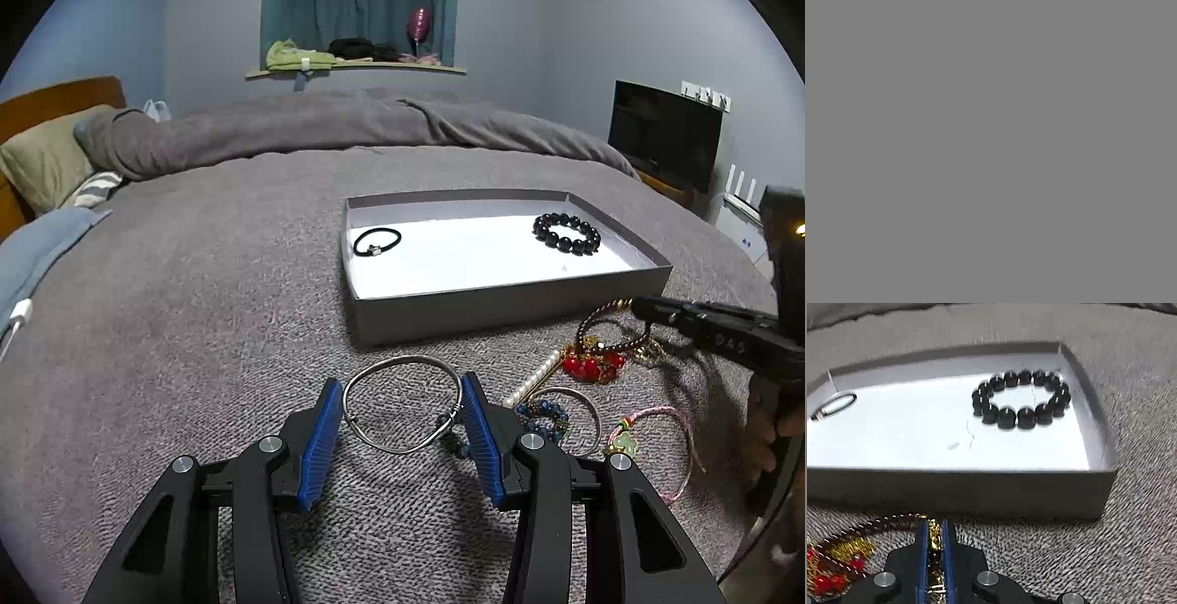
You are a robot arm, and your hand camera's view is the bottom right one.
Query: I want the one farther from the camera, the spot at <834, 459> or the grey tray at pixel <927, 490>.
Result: The spot at <834, 459> sits farther back.
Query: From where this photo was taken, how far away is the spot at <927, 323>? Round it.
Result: Close to 52 centimeters.
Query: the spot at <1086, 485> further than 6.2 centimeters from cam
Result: Yes.
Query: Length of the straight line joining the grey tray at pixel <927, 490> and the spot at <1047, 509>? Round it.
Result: roughly 6 centimeters
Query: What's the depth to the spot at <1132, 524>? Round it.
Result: Depth: 13 centimeters.
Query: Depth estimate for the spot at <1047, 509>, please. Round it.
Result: Approximately 14 centimeters.
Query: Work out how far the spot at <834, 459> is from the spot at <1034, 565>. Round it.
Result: Just about 18 centimeters.
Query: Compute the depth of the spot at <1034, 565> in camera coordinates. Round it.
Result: 12 centimeters or so.
